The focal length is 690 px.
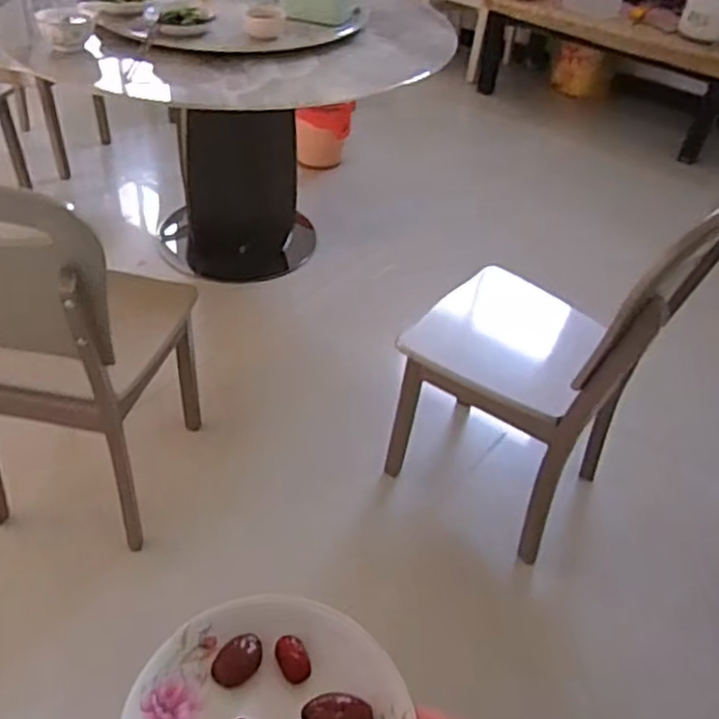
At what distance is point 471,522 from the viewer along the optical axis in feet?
5.43

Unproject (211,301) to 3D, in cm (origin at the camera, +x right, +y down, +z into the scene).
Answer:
(-41.1, -15.8, 187.7)

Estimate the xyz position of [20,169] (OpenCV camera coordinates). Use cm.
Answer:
(-116.8, -65.0, 233.4)

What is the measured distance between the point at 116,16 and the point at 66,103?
33.38 inches

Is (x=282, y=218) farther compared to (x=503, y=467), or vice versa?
(x=282, y=218)

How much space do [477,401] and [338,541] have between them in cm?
58.5

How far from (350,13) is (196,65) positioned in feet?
1.46

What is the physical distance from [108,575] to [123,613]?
0.09m

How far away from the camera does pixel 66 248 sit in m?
0.99

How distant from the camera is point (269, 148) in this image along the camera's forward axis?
2.04 meters

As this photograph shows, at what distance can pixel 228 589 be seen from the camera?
1563mm

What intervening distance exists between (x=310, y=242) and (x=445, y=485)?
1.04m

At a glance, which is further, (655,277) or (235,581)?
(235,581)

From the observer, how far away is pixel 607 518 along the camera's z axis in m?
1.67

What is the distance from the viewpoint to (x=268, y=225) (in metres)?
2.23

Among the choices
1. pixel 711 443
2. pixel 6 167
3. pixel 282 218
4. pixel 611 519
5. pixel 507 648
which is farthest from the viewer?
pixel 6 167

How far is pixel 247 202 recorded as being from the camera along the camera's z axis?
2.17m

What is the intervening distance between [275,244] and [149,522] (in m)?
1.06

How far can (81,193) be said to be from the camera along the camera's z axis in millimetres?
2552

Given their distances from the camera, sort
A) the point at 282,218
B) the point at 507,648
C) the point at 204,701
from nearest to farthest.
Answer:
the point at 204,701
the point at 507,648
the point at 282,218

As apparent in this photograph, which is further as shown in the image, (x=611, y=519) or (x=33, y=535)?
(x=611, y=519)

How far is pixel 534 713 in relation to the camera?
1.27m

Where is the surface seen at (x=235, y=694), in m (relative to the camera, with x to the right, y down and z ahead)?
(-0.081, 0.214, 0.435)
